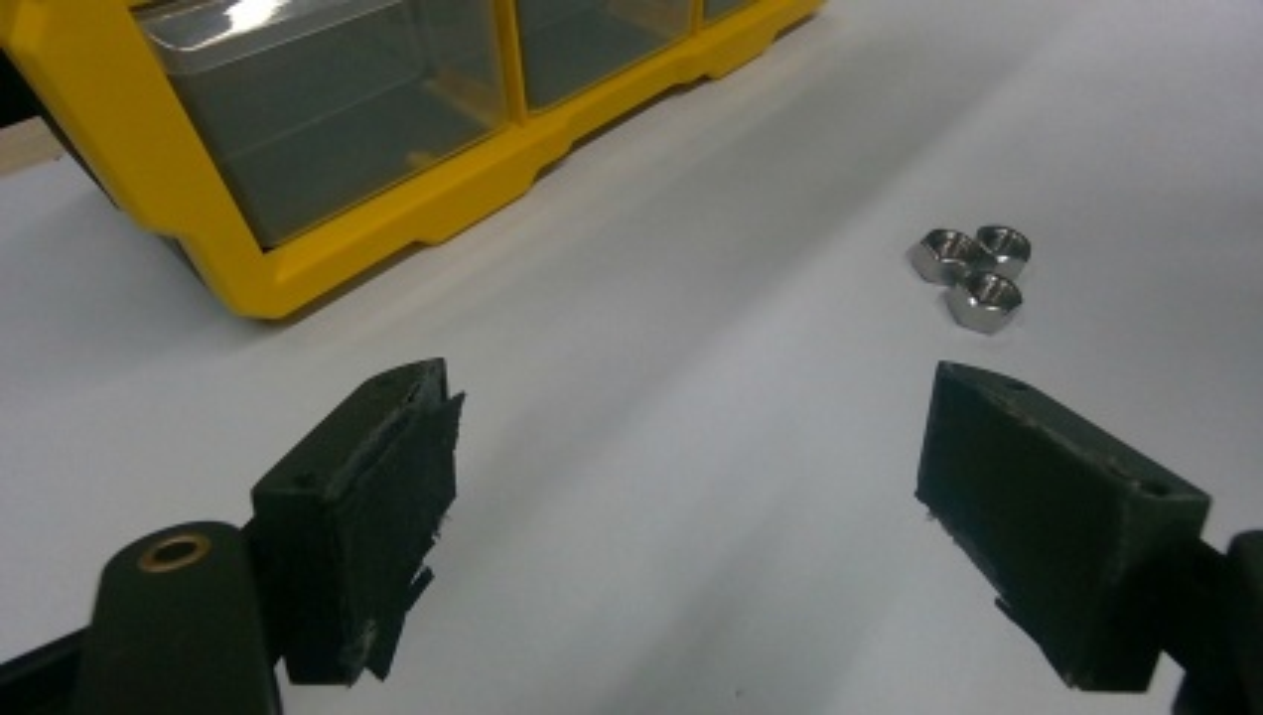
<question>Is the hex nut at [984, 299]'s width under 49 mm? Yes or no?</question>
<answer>Yes.</answer>
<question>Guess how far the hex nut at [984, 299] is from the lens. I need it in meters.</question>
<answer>Around 0.241 m.</answer>
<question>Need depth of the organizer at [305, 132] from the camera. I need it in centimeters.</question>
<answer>21.2 cm.</answer>
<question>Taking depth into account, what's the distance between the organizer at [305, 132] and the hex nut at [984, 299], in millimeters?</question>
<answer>I'd say 247 mm.</answer>
